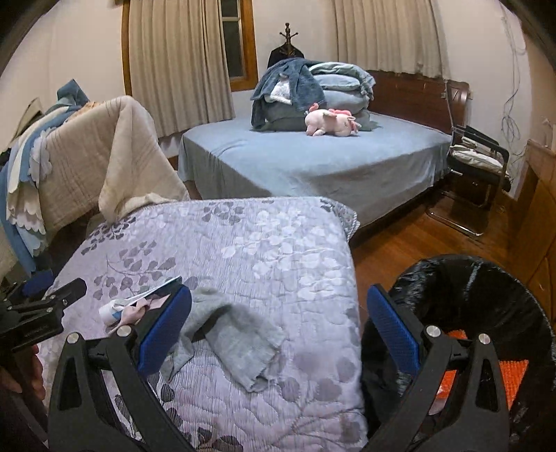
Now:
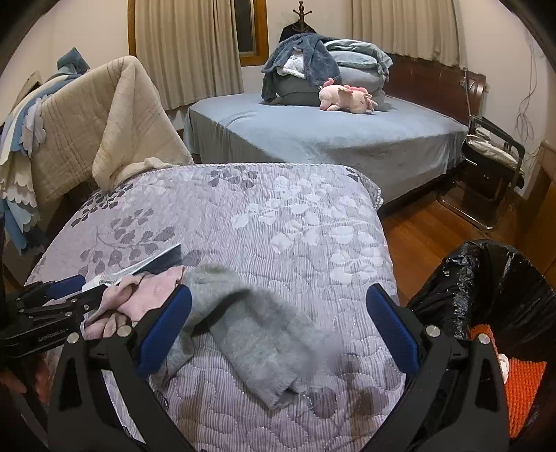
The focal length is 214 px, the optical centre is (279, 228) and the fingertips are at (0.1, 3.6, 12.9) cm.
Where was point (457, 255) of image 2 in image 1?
[408, 272]
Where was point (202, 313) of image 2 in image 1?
[198, 322]
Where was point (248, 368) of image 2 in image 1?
[232, 361]
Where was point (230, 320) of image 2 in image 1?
[219, 327]
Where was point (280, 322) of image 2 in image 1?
[253, 327]
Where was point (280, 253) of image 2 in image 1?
[260, 278]
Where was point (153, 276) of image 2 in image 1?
[160, 298]
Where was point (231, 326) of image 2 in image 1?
[220, 332]
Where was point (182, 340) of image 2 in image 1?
[184, 344]
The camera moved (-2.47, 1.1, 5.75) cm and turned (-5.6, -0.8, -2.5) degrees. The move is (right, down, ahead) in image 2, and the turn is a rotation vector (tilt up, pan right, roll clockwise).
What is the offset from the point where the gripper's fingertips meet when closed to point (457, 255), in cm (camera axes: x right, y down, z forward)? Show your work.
Match in image 1: (408, 272)
Lens distortion: too large to triangulate
Depth: about 15.6 cm
Right of the camera: about 17.7 cm
Down from the camera: about 2.7 cm
Offset = (right, down, depth) - fingertips = (17.7, 2.7, 15.6) - (0.1, 3.6, 12.9) = (17.6, -0.9, 2.7) cm
Between the fingers? no
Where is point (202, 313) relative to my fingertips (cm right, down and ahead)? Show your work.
Match in image 1: (198, 322)
Lens distortion: too large to triangulate
Depth: about 12.9 cm
Right of the camera: about -5.2 cm
Down from the camera: about 5.7 cm
Offset = (right, down, depth) - fingertips = (-5.2, 5.7, 12.9) - (0.1, 3.6, 12.9) = (-5.3, 2.1, 0.0) cm
Between the fingers? no
